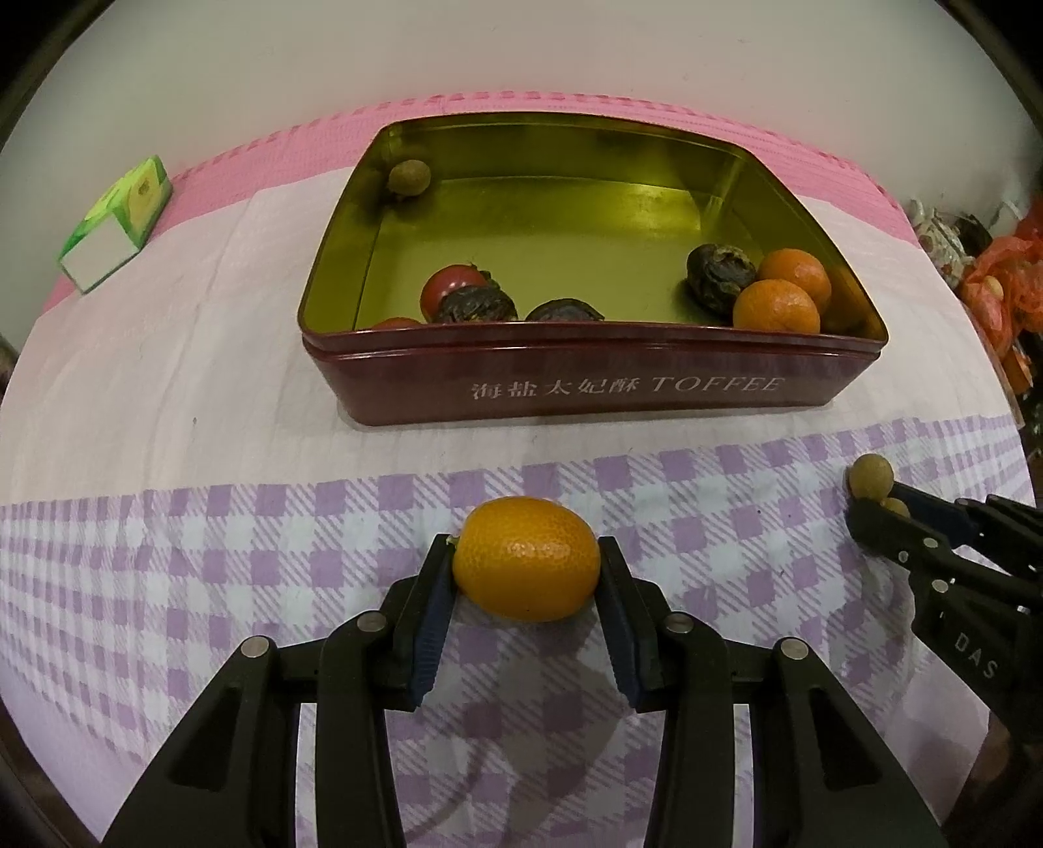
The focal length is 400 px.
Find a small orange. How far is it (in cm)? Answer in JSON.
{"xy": [527, 561], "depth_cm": 9.6}
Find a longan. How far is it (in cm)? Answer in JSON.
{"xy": [409, 178], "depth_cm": 19.3}
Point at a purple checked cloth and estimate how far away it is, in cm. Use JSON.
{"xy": [196, 555], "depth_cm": 11.7}
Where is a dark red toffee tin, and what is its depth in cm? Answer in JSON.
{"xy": [587, 385], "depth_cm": 13.2}
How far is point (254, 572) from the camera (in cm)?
11.8
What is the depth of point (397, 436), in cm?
14.4
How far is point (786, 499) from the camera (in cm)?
13.9
